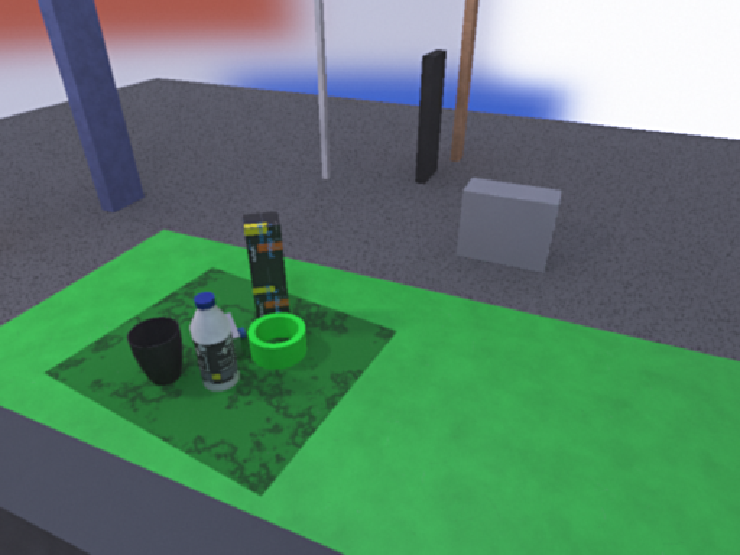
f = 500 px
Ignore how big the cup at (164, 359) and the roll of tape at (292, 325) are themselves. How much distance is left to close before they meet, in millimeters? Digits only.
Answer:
107
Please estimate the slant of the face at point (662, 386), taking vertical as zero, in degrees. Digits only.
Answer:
90
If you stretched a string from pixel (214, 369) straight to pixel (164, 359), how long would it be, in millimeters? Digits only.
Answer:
79
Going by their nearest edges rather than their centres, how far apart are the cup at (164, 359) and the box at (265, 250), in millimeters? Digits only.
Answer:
137
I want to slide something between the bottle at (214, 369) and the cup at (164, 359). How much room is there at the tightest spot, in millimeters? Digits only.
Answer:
25
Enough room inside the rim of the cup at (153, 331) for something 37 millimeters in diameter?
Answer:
Yes.
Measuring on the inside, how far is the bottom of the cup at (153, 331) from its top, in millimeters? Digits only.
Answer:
88
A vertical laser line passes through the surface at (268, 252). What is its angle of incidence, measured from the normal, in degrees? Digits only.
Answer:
90
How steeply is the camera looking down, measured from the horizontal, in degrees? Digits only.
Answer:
33
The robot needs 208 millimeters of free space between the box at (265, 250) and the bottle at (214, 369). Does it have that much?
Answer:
No.
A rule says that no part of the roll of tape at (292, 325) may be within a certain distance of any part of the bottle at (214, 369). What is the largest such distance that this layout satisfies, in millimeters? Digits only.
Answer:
33
